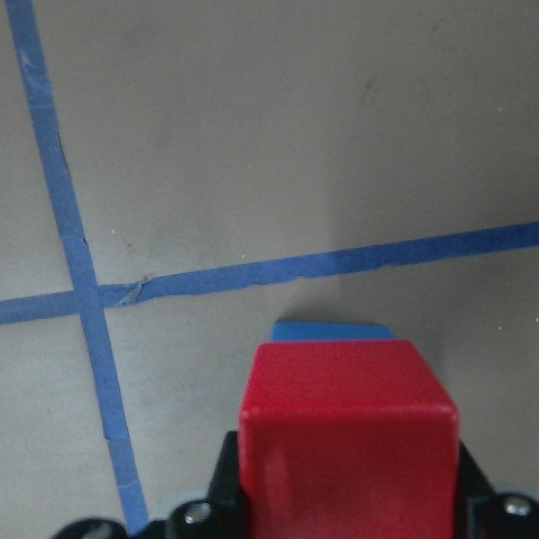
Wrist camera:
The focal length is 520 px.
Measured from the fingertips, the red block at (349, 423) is 2.0in away.
